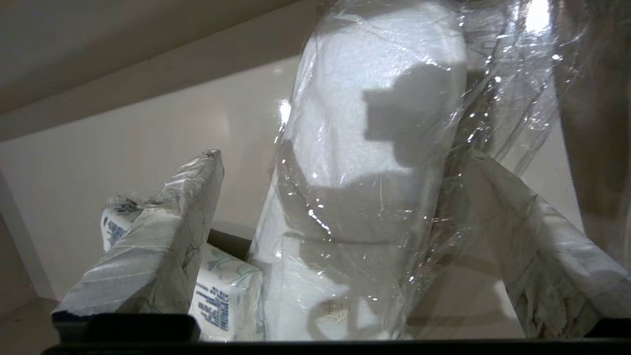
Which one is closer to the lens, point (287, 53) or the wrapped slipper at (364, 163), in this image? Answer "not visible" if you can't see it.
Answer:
the wrapped slipper at (364, 163)
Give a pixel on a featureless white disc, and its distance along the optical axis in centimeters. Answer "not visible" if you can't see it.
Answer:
not visible
